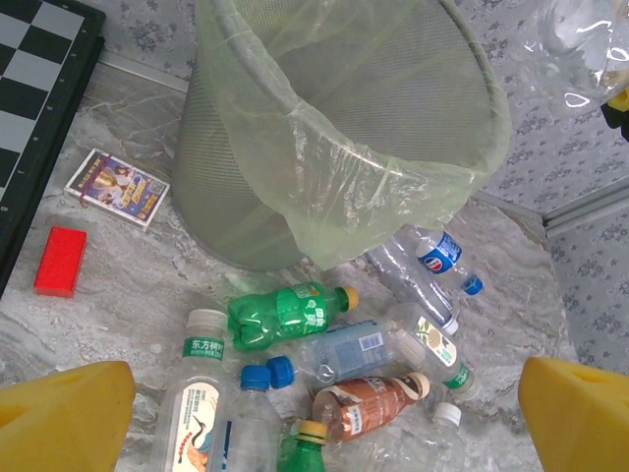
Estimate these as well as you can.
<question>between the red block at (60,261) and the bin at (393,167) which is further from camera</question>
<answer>The more distant is the red block.</answer>
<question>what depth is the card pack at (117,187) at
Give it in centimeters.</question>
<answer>Around 41.7 cm.</answer>
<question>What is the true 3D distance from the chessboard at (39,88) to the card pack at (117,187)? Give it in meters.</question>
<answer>Somewhere around 0.122 m.</answer>
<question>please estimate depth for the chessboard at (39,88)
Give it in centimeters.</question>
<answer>Estimated at 39.3 cm.</answer>
